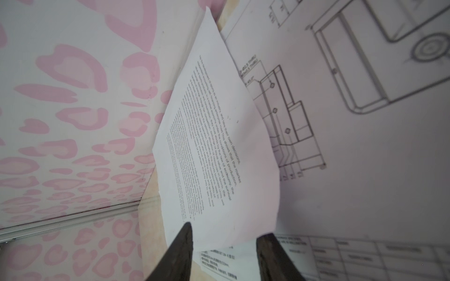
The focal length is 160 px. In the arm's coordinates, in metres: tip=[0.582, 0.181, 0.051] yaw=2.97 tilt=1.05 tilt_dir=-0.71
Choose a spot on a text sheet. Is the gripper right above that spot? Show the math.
Text sheet: at (214, 146)
Spot straight below the gripper: (261, 215)
Gap right in the picture ≈ -0.061 m
Gap up in the picture ≈ 0.045 m
Picture right, in the arm's axes = (cos(yaw), sin(yaw)) = (cos(2.97), sin(2.97)) = (-0.985, 0.171)
Picture up, in the arm's axes = (-sin(yaw), cos(yaw)) = (-0.171, -0.985)
Move = gap right · picture right + gap up · picture up = -0.061 · (-0.985, 0.171) + 0.045 · (-0.171, -0.985) = (0.052, -0.055) m
Target = tip + move = (0.582, 0.181) + (0.052, -0.055) = (0.634, 0.126) m
Length of the move = √(0.052² + (-0.055)²) = 0.076 m
Lined up (within 0.02 m)? 0.076 ≥ 0.02, so no
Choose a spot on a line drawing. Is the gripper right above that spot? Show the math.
Line drawing: at (353, 122)
Spot straight below the gripper: (261, 215)
Gap right in the picture ≈ 0.053 m
Gap up in the picture ≈ 0.058 m
Picture right, in the arm's axes = (cos(yaw), sin(yaw)) = (cos(2.97), sin(2.97)) = (-0.985, 0.171)
Picture up, in the arm's axes = (-sin(yaw), cos(yaw)) = (-0.171, -0.985)
Move = gap right · picture right + gap up · picture up = 0.053 · (-0.985, 0.171) + 0.058 · (-0.171, -0.985) = (-0.062, -0.048) m
Target = tip + move = (0.582, 0.181) + (-0.062, -0.048) = (0.520, 0.133) m
Length of the move = √((-0.062)² + (-0.048)²) = 0.078 m
Lined up (within 0.02 m)? 0.078 ≥ 0.02, so no
